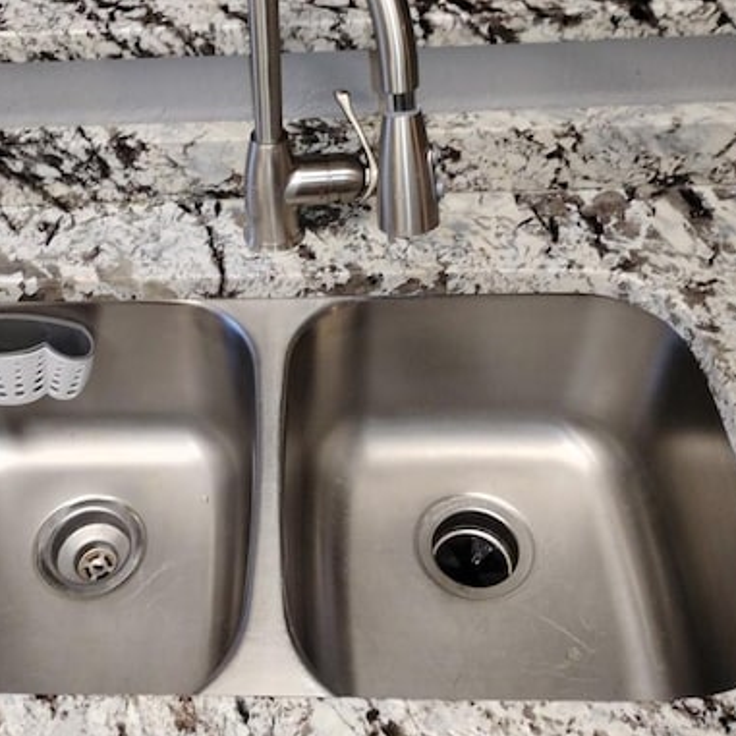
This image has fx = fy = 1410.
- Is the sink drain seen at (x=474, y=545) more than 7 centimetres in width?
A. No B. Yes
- B. Yes
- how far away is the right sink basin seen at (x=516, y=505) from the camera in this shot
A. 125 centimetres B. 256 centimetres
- A. 125 centimetres
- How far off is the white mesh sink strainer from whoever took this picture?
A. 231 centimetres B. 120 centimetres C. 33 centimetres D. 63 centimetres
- B. 120 centimetres
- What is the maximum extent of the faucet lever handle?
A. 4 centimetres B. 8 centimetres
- B. 8 centimetres
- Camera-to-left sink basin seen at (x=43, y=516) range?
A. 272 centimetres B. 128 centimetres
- B. 128 centimetres
